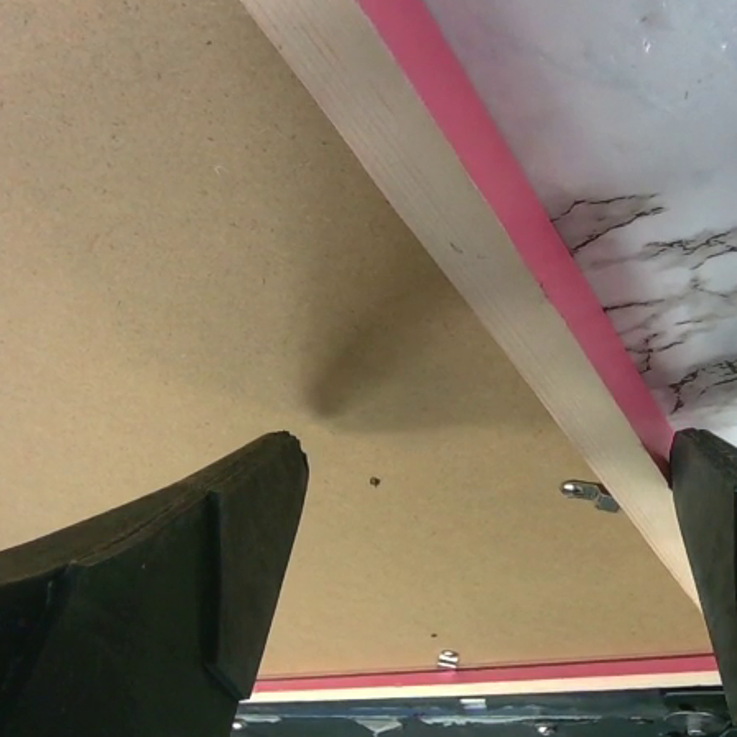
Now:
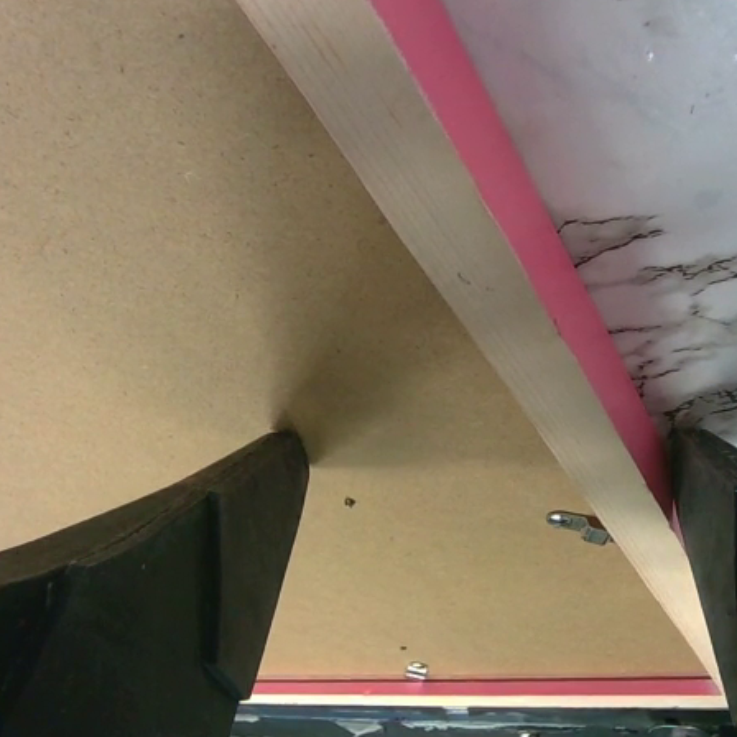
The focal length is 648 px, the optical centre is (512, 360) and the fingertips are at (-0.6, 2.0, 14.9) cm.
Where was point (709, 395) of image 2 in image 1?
[711, 367]
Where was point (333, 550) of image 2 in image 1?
[361, 532]
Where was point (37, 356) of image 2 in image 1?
[87, 350]
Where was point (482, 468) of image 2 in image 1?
[496, 439]
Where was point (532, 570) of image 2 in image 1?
[551, 544]
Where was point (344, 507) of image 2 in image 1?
[370, 487]
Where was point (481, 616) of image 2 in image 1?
[506, 596]
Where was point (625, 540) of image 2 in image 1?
[636, 509]
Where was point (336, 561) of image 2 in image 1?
[365, 545]
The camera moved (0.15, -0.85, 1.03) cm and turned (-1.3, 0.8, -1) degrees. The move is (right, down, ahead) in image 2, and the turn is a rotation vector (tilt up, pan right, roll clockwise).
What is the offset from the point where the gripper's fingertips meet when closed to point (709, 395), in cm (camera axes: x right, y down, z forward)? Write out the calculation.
Match in image 1: (711, 367)
Lens distortion: small
Without the rotation = (711, 367) rotated by (1.3, -0.8, 1) degrees = (701, 356)
Disparity in y = 356 - 395 = -39 px
Pixels from centre = 356 - 360 = -4 px
Depth = (focal length * move down - pixels from centre * move ahead) / disparity = (648 * (-0.85) - (-4) * 1.03) / (-39) = (-550.8 - (-4.12)) / (-39) = -546.68 / (-39) = 14.0 cm
Right of the camera = (x - centre x) * depth / focal length = (709 - 512) * 14.0 / 648 = 4.3 cm
Down from the camera = (y - centre y) * depth / focal length = (395 - 360) * 14.0 / 648 = 0.8 cm
Offset = (right, down, depth) - fingertips = (4.3, 0.8, 14.0) - (-0.6, 2.0, 14.9) = (4.9, -1.2, -0.9) cm
Between the fingers? maybe
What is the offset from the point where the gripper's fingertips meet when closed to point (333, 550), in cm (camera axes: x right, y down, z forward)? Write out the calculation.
Match in image 1: (361, 532)
Lens distortion: small
Without the rotation = (361, 532) rotated by (1.3, -0.8, 1) degrees = (349, 514)
Disparity in y = 514 - 550 = -36 px
Pixels from centre = 514 - 360 = 154 px
Depth = (focal length * move down - pixels from centre * move ahead) / disparity = (648 * (-0.85) - 154 * 1.03) / (-36) = (-550.8 - 158.62) / (-36) = -709.42 / (-36) = 19.7 cm
Right of the camera = (x - centre x) * depth / focal length = (333 - 512) * 19.7 / 648 = -5.4 cm
Down from the camera = (y - centre y) * depth / focal length = (550 - 360) * 19.7 / 648 = 5.8 cm
Offset = (right, down, depth) - fingertips = (-5.4, 5.8, 19.7) - (-0.6, 2.0, 14.9) = (-4.8, 3.8, 4.8) cm
Between the fingers? no
